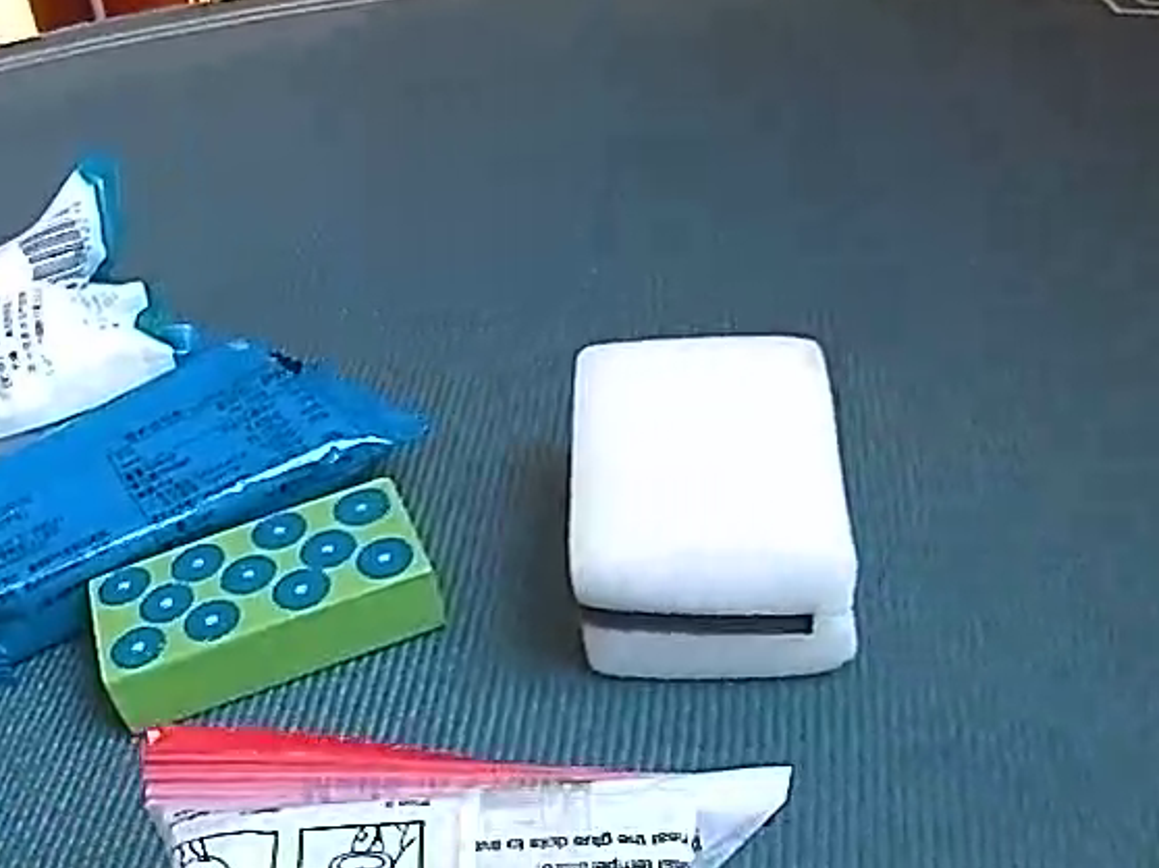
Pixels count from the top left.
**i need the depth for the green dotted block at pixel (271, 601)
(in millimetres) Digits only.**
217

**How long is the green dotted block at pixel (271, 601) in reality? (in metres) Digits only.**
0.060

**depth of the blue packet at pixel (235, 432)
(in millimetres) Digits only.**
246

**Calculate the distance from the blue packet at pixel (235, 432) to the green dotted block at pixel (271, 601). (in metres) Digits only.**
0.045

